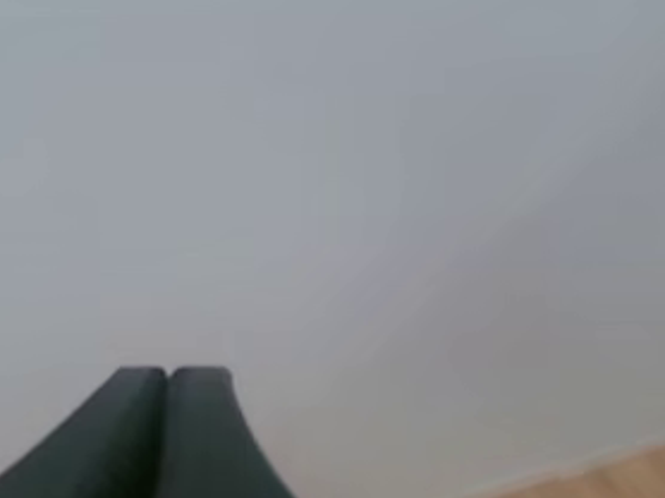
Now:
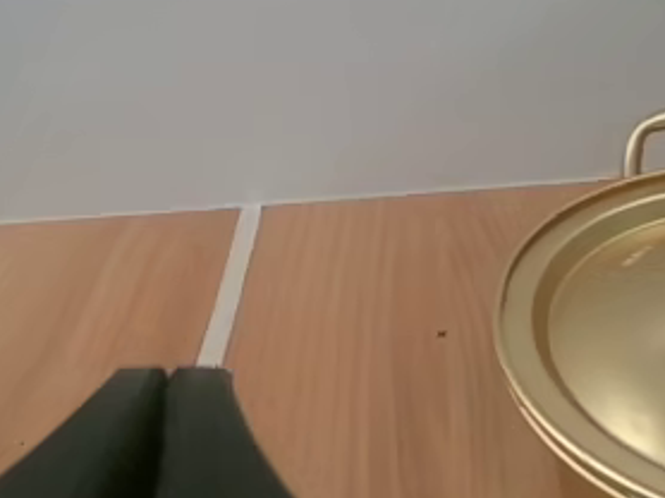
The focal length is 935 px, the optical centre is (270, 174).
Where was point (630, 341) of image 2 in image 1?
out of view
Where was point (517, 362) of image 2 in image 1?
out of view
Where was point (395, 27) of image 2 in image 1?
hidden
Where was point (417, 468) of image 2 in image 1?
out of view
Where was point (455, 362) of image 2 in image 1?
out of view
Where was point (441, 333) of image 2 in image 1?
out of view
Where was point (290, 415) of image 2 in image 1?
out of view
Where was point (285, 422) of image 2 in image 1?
out of view
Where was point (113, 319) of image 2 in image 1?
out of view
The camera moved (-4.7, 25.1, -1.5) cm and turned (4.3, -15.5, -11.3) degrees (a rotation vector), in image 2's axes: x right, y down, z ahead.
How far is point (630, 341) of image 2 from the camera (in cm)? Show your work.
Match in image 1: out of view, so can't triangulate
Depth ≈ 28.0 cm
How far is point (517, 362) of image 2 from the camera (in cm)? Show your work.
Match in image 1: out of view, so can't triangulate
Depth ≈ 28.0 cm
